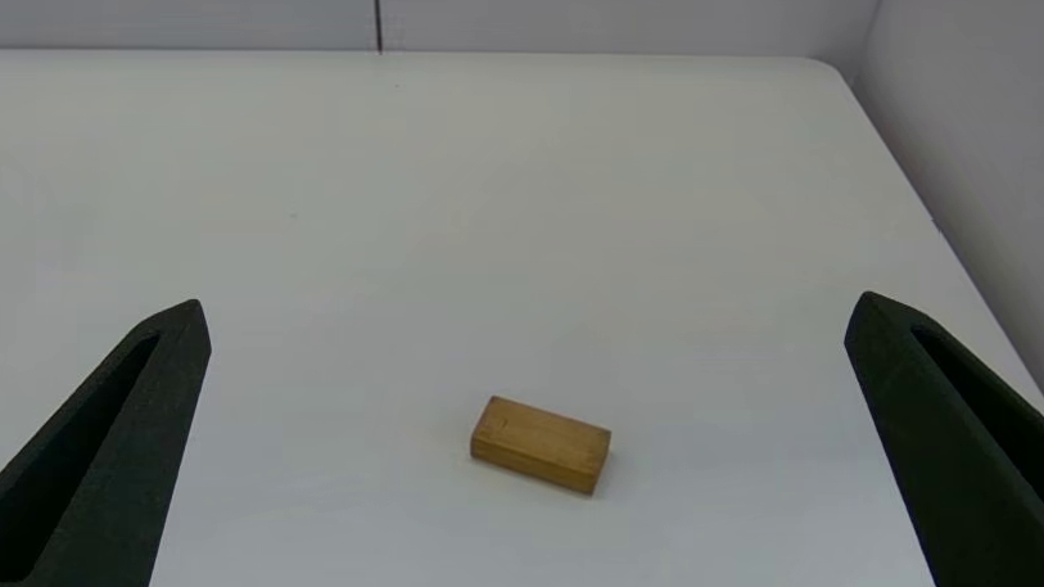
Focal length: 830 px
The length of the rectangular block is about 57 mm.
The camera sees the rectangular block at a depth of 355 mm.
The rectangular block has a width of 30 mm.
